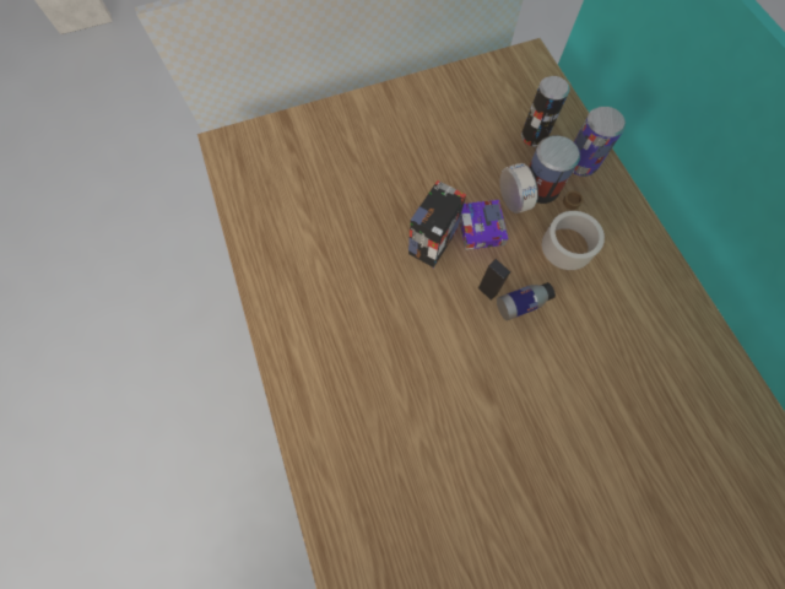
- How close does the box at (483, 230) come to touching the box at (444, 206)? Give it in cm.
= 0.9
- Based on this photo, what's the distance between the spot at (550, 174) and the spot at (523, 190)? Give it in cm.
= 5.2
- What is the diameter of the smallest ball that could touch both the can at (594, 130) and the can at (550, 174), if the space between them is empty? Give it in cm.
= 3.4
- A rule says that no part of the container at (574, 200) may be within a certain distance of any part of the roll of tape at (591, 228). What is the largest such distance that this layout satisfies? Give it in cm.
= 3.3
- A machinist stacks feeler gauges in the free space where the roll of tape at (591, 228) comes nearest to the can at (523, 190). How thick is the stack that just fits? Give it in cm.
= 4.2
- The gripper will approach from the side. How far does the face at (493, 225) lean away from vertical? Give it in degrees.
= 90
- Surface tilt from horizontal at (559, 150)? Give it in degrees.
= 0
